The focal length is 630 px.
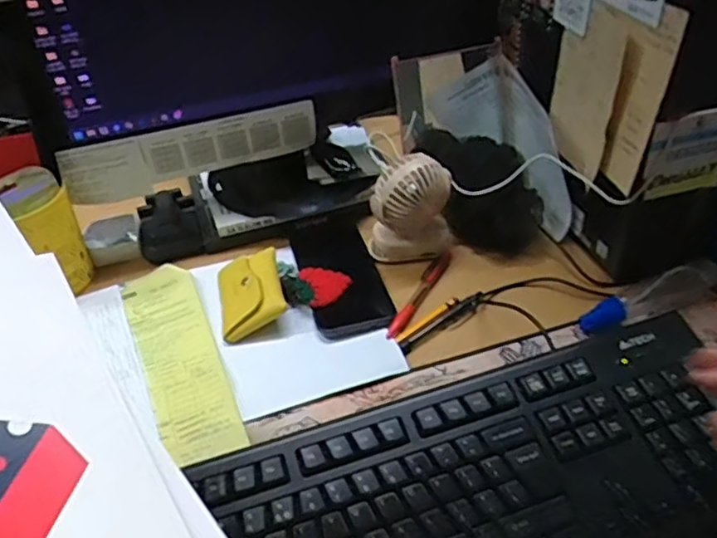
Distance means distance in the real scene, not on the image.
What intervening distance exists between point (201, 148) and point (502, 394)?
0.400 meters

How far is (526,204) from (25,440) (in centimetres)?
50.2

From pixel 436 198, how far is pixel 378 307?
14.7 cm

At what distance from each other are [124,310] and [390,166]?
295 millimetres

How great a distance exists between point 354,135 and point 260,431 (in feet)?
1.300

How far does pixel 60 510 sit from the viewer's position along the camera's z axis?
0.306 m

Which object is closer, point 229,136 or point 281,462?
point 281,462

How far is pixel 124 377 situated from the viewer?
1.817ft

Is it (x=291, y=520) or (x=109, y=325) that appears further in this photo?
(x=109, y=325)

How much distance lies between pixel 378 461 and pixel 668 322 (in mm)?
254

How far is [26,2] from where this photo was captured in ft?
1.813

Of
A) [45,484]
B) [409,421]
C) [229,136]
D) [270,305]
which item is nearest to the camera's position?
[45,484]

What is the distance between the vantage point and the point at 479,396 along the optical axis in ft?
1.499

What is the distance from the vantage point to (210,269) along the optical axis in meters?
0.655

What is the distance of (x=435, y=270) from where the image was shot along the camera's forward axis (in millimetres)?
634

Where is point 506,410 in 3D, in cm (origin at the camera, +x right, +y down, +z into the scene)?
(10.5, 10.0, 45.0)

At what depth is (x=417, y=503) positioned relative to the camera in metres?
0.410

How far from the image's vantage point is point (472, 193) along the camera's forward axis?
2.034ft

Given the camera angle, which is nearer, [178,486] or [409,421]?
[178,486]

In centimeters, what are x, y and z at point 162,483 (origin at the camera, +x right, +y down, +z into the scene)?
(-10.2, 11.1, 32.9)

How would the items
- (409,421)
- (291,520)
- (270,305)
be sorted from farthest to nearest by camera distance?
(270,305), (409,421), (291,520)

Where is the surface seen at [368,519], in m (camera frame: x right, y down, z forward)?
(0.006, 0.159, 0.403)

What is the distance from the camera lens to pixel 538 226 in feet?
2.130
